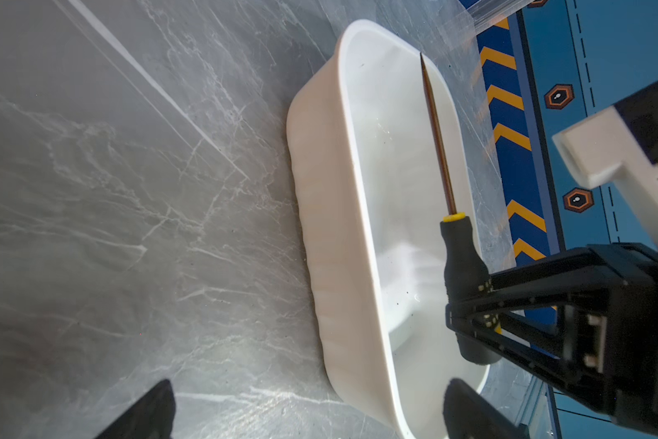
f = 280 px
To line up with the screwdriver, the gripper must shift right.
